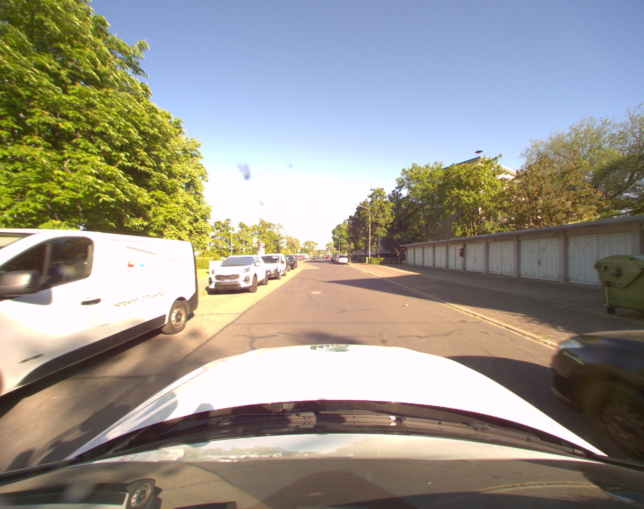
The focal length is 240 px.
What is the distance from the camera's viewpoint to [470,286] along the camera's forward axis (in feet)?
36.5

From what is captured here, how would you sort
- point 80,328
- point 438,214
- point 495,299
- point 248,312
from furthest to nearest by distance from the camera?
1. point 438,214
2. point 495,299
3. point 248,312
4. point 80,328

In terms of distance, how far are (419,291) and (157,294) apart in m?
9.37

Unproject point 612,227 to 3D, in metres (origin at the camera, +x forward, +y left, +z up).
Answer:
(10.04, -11.93, 1.07)

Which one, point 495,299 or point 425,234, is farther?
point 425,234

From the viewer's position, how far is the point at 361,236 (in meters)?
39.6

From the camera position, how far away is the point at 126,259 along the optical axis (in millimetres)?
3707

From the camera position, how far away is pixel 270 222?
59930mm

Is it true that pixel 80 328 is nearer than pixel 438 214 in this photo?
Yes

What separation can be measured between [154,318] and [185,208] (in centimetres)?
770

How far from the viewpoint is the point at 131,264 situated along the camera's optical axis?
380 cm

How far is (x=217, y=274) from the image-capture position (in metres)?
9.73

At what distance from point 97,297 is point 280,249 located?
2402 inches

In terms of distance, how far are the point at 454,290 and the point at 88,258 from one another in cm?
1126

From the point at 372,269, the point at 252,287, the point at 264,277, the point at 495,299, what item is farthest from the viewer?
the point at 372,269

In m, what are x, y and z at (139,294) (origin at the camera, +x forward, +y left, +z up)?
(3.93, 3.05, -0.67)

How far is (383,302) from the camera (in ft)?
25.9

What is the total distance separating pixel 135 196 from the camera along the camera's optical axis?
7981 mm

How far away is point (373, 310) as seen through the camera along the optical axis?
6.75 meters

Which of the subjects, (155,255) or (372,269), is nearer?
(155,255)

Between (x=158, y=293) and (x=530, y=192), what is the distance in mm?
27071

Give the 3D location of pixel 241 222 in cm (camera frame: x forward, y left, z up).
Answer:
(5490, 1934, 697)

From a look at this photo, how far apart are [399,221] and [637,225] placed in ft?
98.6
